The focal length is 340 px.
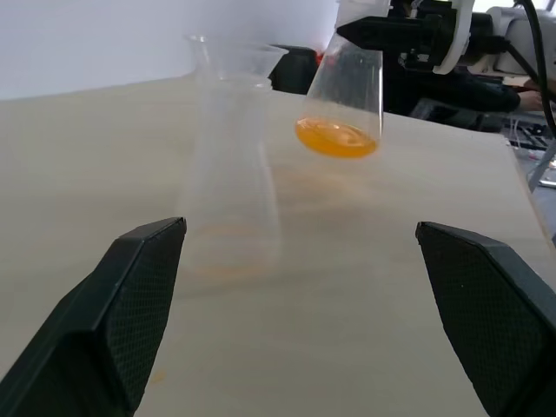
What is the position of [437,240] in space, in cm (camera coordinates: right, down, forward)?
(4.3, 0.8, 9.2)

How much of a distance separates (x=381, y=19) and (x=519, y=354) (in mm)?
283

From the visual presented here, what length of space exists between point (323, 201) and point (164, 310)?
26.0 cm

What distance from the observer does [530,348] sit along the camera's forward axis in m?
0.059

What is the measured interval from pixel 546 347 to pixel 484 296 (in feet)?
0.050

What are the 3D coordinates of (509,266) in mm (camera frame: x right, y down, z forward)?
(47, 11, 68)

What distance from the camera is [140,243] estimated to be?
7.3 centimetres

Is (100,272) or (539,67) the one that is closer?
(100,272)

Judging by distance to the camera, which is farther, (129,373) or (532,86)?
(532,86)

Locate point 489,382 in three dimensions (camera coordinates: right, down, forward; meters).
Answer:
(0.043, 0.035, 0.069)

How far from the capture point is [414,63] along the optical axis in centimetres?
28.5

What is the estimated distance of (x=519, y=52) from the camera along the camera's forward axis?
277mm

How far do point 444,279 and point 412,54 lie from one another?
252 mm

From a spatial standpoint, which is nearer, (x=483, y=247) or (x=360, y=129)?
(x=483, y=247)

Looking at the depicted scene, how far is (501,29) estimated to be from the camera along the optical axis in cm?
27.7

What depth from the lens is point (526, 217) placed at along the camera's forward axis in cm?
37.6

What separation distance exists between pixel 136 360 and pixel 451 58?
0.305 meters

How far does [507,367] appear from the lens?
64 millimetres

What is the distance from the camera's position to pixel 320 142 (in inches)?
13.76

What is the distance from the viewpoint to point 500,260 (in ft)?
0.229
